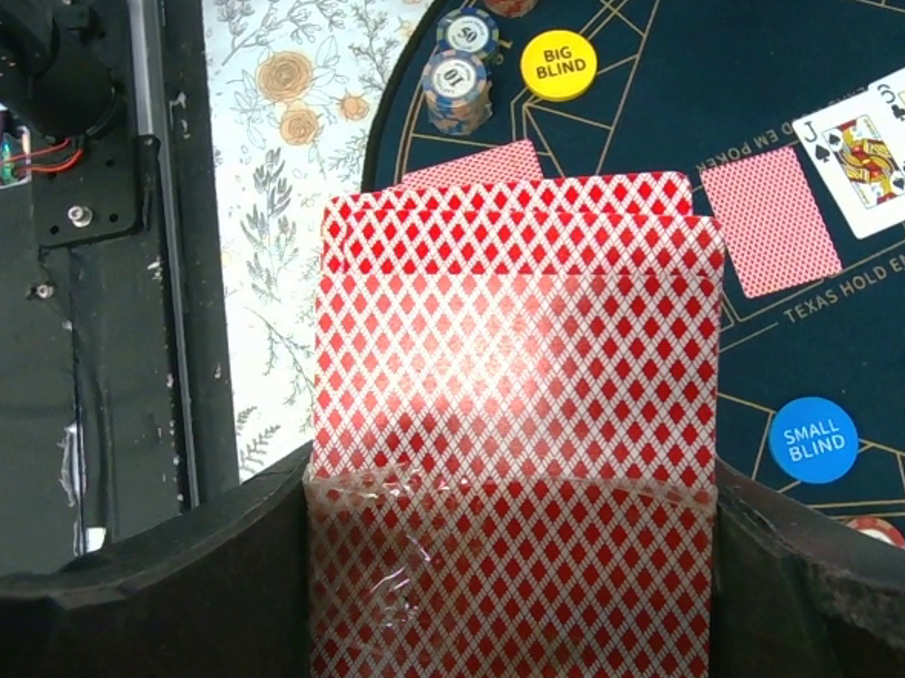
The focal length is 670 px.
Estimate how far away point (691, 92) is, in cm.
43.5
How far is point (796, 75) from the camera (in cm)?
43.4
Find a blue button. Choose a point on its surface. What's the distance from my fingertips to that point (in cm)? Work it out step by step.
Where the fingertips would meet: at (501, 440), depth ≈ 14.9 cm
Blue button: at (812, 428), depth ≈ 38.5 cm
Ahead = object depth - fingertip depth = 38.5 - 14.9 = 23.6 cm
Right of the fingertips ≈ 18.0 cm
Down from the fingertips ≈ 2.2 cm
Distance = √(ahead² + right² + down²) = √(23.6² + 18.0² + 2.2²) = 29.8 cm
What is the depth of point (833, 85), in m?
0.431
